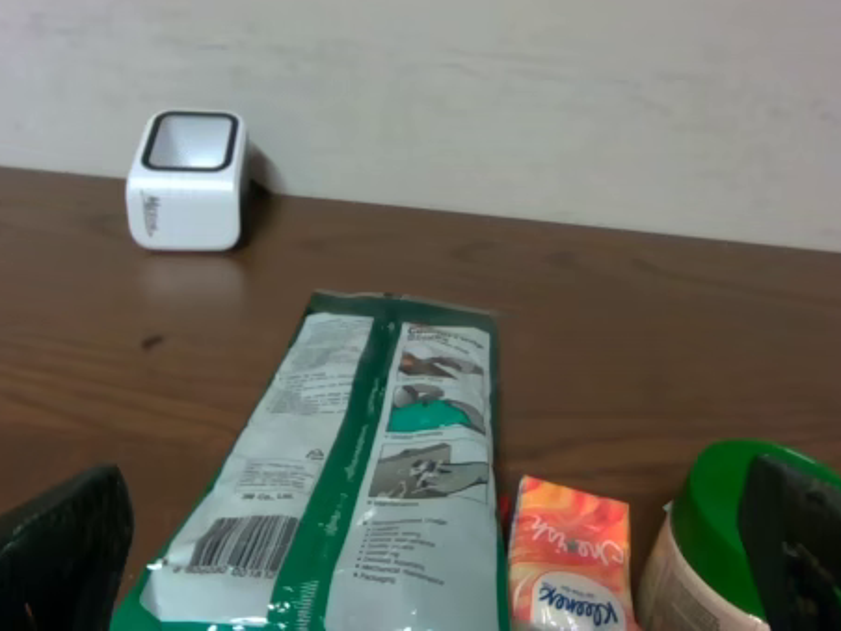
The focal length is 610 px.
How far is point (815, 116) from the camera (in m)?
0.549
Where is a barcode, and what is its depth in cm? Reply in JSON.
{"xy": [240, 548], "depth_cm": 23.1}
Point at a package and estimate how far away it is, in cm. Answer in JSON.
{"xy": [337, 538], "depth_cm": 23.6}
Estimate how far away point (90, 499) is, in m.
0.084
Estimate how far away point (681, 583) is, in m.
0.217
